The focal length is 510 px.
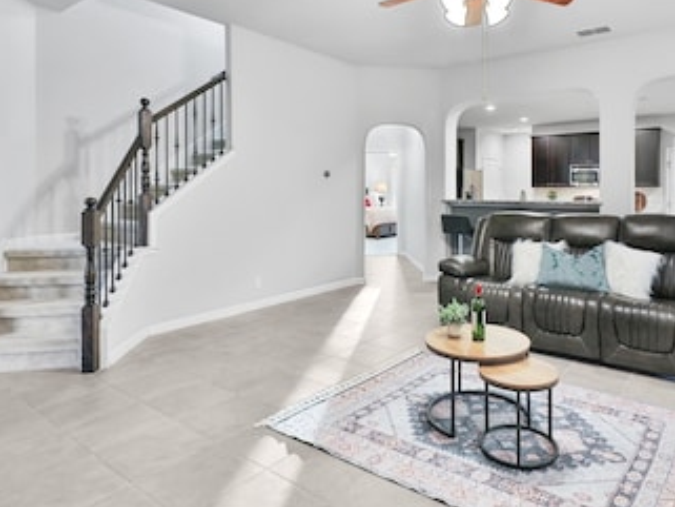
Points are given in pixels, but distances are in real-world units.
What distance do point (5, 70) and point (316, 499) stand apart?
446 centimetres

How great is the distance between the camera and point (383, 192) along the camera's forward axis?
44.6ft

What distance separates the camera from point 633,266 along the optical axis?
11.9 feet

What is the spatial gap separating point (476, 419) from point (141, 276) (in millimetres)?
3000

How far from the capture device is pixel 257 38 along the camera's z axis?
5314 millimetres

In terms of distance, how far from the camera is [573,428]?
2.74 metres

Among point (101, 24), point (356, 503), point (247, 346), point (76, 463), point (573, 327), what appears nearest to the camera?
point (356, 503)

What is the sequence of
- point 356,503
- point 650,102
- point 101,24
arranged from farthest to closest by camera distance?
point 650,102
point 101,24
point 356,503

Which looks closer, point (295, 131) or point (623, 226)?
point (623, 226)

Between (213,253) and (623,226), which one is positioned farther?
(213,253)

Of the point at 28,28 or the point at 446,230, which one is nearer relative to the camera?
the point at 28,28

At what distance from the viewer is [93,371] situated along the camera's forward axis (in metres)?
4.02

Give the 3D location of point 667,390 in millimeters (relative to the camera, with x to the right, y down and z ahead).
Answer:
(2168, 879, 3164)

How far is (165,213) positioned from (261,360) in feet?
5.36

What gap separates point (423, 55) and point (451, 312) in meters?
4.16

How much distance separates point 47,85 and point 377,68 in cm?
366

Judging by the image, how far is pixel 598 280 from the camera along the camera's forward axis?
374 cm

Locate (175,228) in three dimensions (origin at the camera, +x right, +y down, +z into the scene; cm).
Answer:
(-140, -28, 489)

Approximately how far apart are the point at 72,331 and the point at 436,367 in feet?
9.08

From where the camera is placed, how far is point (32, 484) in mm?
2642

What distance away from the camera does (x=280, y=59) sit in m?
5.59

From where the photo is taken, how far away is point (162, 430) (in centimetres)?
307

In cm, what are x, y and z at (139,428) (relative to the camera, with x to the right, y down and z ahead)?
(-102, 90, 312)
